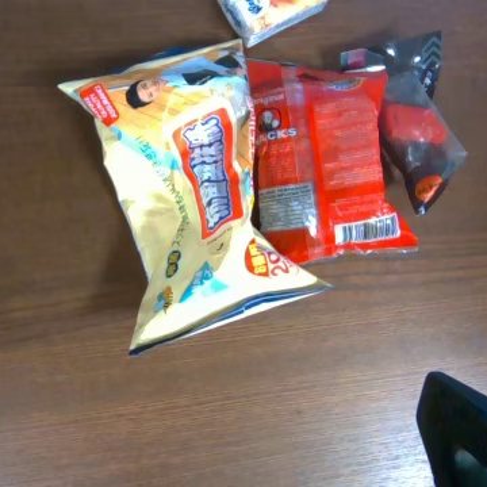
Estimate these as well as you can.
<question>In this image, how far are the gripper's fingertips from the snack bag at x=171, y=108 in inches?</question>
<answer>I'd put it at 8.9 inches.</answer>
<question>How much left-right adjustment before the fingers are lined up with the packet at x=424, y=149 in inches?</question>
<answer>Best guess: 6.4 inches to the right.</answer>
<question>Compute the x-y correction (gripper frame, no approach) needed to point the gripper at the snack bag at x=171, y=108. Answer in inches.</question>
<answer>It's 0.9 inches to the left and 1.0 inches up.</answer>
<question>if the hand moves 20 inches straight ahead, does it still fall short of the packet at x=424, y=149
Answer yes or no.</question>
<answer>No.</answer>
